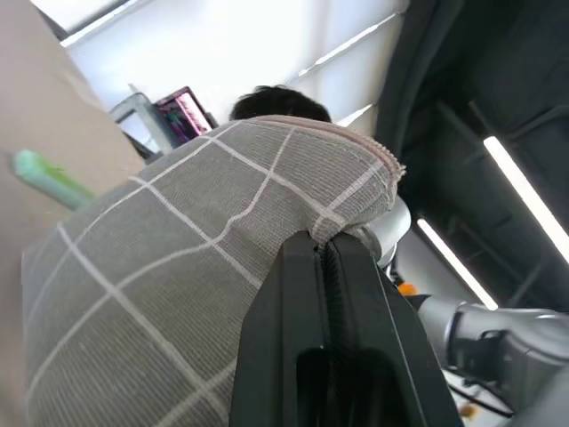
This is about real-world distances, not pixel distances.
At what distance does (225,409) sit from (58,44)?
833mm

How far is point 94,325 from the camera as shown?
9.9cm

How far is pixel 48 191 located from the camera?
11.42 inches

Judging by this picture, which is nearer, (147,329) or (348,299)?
(348,299)

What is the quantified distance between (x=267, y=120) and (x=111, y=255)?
0.252 ft

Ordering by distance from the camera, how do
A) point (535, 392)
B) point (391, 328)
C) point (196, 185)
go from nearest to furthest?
1. point (391, 328)
2. point (196, 185)
3. point (535, 392)

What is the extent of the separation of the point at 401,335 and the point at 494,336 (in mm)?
323

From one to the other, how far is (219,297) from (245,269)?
1.1 centimetres

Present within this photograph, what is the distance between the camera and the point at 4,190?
241 millimetres

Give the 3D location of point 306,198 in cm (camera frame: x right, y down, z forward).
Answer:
(0.6, -0.5, 10.5)

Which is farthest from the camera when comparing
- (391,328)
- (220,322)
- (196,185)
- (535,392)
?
(535,392)

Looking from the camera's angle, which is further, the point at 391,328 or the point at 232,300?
the point at 232,300

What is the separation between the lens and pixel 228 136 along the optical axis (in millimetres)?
146

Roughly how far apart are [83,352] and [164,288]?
1.03 inches

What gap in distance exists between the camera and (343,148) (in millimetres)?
108

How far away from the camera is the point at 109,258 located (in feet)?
0.388

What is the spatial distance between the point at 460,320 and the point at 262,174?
312 millimetres

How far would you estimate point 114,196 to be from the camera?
148mm

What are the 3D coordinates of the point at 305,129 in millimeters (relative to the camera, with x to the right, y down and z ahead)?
(7, -31, 124)

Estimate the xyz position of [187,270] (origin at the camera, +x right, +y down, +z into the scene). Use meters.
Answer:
(-0.030, 0.016, 0.107)

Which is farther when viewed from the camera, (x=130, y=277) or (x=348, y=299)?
(x=130, y=277)

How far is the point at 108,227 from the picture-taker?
13.2 centimetres

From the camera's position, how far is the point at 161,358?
8.6 cm
